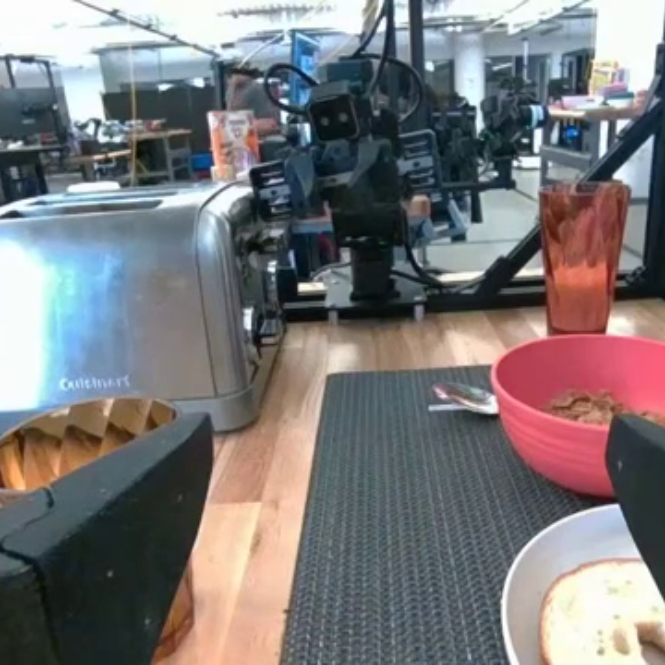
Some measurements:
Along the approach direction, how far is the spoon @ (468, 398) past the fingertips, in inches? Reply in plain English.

The approach depth from the fingertips to the spoon @ (468, 398) is about 14.4 inches.

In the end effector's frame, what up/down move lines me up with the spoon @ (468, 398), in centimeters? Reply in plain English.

In the gripper frame, the vertical correction needed to align with the spoon @ (468, 398) is 16.7 centimeters down.

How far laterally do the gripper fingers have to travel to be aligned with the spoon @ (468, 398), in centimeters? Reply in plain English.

To be in line with the spoon @ (468, 398), the fingertips should slide 7.7 centimeters to the right.

